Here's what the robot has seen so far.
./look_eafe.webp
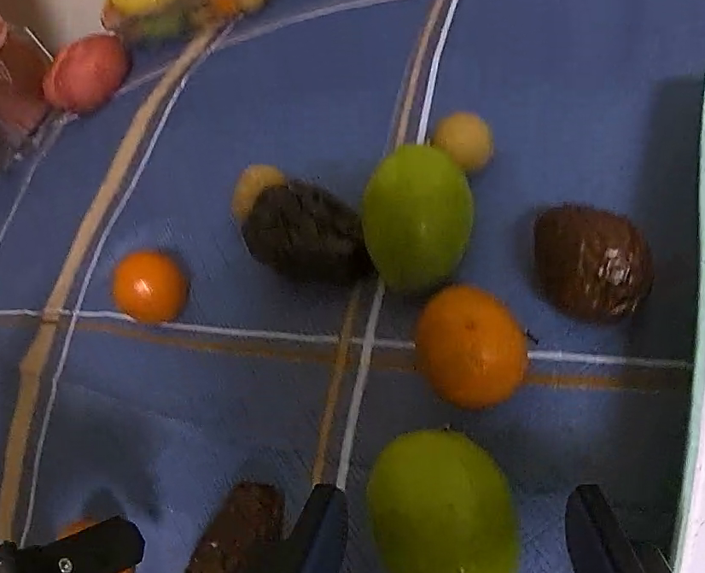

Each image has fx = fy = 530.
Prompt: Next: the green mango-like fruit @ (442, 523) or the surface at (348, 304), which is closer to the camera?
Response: the green mango-like fruit @ (442, 523)

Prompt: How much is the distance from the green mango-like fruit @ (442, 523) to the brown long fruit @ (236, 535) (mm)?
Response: around 74 mm

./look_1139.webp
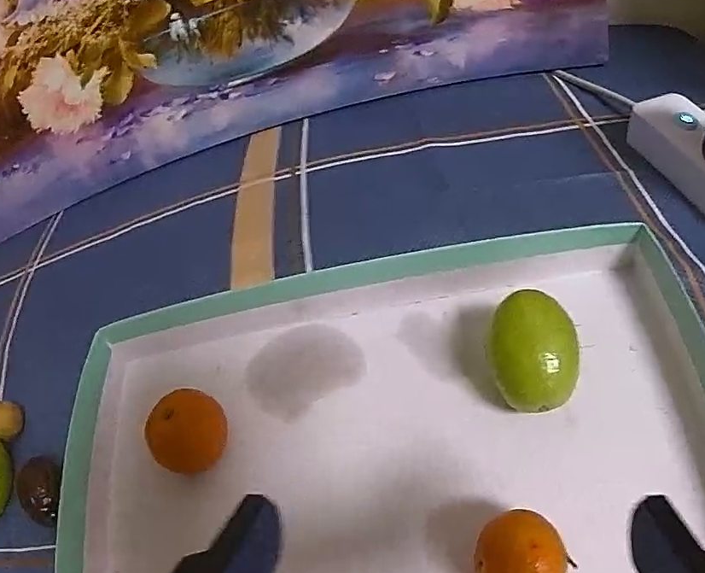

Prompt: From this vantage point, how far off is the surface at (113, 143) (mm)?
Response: around 391 mm

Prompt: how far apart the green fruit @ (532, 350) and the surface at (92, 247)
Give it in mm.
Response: around 324 mm

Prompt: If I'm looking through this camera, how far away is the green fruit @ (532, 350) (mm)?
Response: around 187 mm

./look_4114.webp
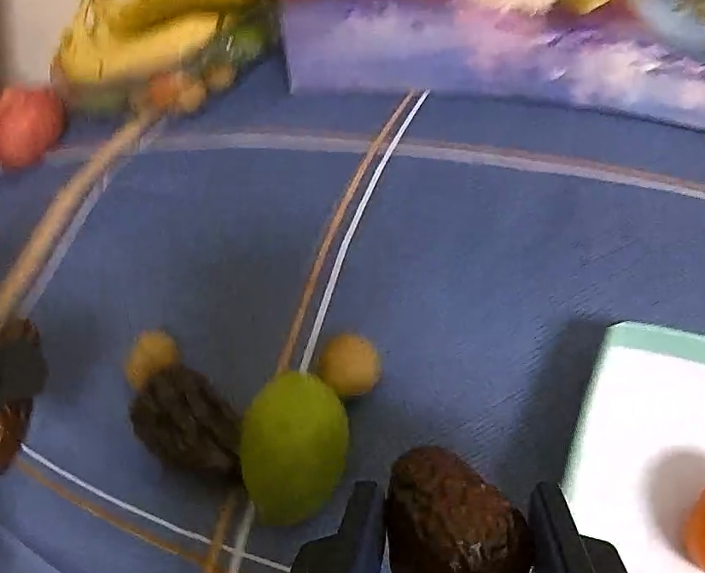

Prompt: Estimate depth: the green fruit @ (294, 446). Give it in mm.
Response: around 161 mm

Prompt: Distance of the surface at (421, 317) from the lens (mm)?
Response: around 216 mm

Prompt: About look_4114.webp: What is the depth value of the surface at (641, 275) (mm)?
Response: around 205 mm

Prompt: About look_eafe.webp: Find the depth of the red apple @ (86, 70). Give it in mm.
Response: around 406 mm

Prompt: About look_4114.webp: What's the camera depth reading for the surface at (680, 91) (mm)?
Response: around 261 mm

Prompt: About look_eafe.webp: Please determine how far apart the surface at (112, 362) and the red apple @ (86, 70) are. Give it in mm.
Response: around 310 mm

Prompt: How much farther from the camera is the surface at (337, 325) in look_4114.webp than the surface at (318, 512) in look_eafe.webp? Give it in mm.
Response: 126 mm

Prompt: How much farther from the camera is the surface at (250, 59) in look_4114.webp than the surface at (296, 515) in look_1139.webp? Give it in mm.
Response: 194 mm

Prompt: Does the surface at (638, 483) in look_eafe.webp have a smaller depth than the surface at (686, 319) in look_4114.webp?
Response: yes

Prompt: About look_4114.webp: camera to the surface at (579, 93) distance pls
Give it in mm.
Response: around 291 mm

